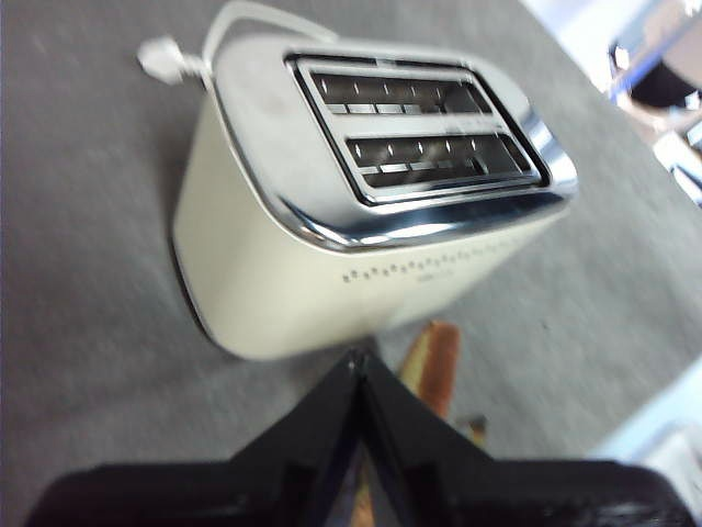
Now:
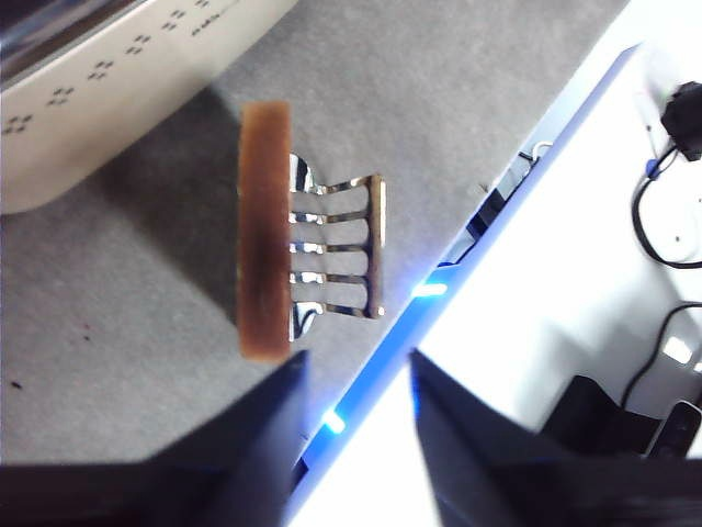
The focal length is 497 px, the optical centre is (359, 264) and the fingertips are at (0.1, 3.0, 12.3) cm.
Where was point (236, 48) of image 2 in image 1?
[412, 314]
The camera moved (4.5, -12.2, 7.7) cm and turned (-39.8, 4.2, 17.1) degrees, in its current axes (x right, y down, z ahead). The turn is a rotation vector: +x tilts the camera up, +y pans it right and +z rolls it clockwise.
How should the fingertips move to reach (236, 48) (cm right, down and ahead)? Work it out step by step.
In image 1: (412, 314)
Lens distortion: small
Without the rotation = (412, 314) rotated by (39.8, -4.2, -17.1) degrees = (336, -82)
Disparity in y = -82 − 48 = -130 px
Pixels from centre = -82 − 264 = -346 px
Depth = (focal length × move down − pixels from centre × move ahead) / disparity = (497 × (-12.2) − (-346) × 7.7) / (-130) = (-6063.4 − (-2664.2)) / (-130) = -3399.2 / (-130) = 26.1 cm
Right of the camera = (x − centre x) × depth / focal length = (236 − 359) × 26.1 / 497 = -6.5 cm
Down from the camera = (y − centre y) × depth / focal length = (48 − 264) × 26.1 / 497 = -11.3 cm
Offset = (right, down, depth) − fingertips = (-6.5, -11.3, 26.1) − (0.1, 3.0, 12.3) = (-6.6, -14.3, 13.8) cm
Between the fingers? no
